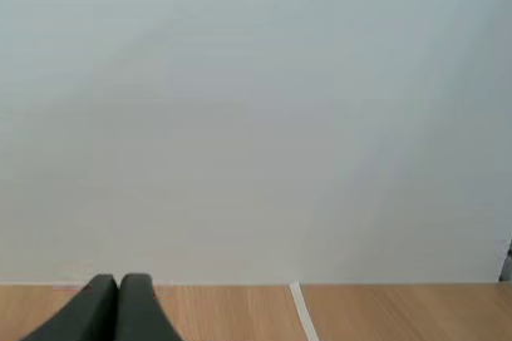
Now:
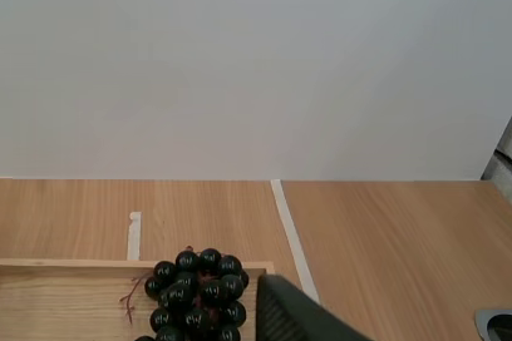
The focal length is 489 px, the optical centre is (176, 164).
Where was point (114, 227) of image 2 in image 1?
hidden
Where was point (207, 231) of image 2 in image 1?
[229, 335]
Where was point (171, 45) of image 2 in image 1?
[191, 159]
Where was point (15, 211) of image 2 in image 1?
[44, 316]
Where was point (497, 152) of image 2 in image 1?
[511, 253]
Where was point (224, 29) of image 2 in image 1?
[238, 144]
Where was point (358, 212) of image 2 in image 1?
[378, 315]
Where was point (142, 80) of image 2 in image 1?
[165, 191]
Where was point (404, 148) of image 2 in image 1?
[418, 250]
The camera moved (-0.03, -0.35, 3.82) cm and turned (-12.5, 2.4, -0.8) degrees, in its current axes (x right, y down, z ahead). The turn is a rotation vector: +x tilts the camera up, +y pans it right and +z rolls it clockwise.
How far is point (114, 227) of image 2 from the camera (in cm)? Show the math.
Match in image 1: hidden, so can't triangulate
Estimated depth ~ 51.1 cm
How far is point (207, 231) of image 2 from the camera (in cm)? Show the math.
Match in image 1: (229, 335)
Lens distortion: small
Without the rotation = (229, 335) rotated by (12.5, -2.4, 0.8) degrees = (205, 222)
Shift in y = 222 - 231 = -9 px, too small to triangulate
Estimated depth ~ 51.1 cm
